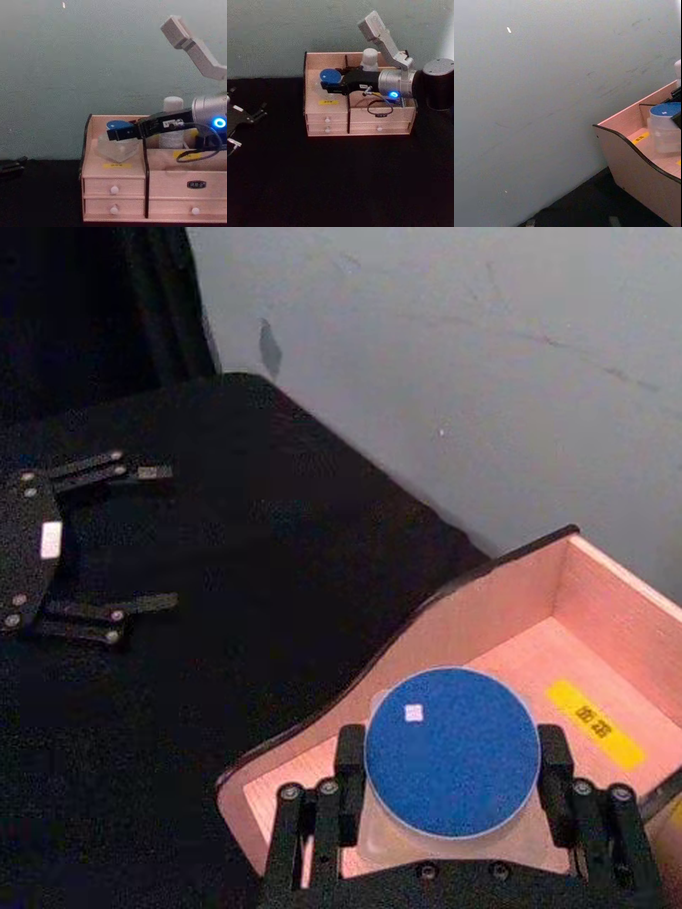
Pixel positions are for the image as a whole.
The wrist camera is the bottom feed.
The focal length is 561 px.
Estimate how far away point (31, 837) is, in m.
0.296
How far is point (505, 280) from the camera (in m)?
0.334
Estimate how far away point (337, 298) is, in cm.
50.5
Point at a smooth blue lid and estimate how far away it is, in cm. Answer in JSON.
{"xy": [450, 751], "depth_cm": 14.5}
